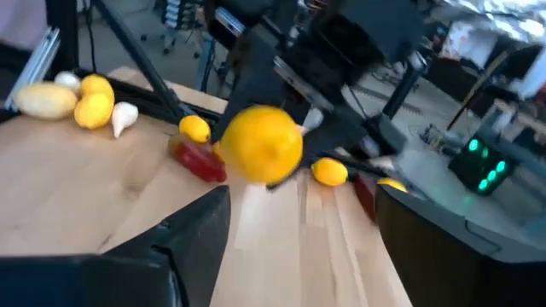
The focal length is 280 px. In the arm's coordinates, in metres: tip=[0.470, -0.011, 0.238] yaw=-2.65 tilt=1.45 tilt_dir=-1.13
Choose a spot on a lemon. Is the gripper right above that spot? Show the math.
Lemon: pixel (259, 142)
Going straight down, the gripper lands: below the picture
Error right in the picture ≈ -0.014 m
Error up in the picture ≈ 0.070 m
Picture right, in the arm's axes = (cos(yaw), sin(yaw)) = (cos(-2.65), sin(-2.65)) = (-0.882, -0.472)
Picture up, in the arm's axes = (-sin(yaw), cos(yaw)) = (0.472, -0.882)
Move = error right × picture right + error up × picture up = -0.014 × (-0.882, -0.472) + 0.070 × (0.472, -0.882) = (0.045, -0.055) m
Goal = tip + move = (0.470, -0.011) + (0.045, -0.055) = (0.515, -0.066) m
Length of the move = √(0.045² + (-0.055)²) = 0.071 m
Lined up (within 0.02 m)? 0.071 ≥ 0.02, so no
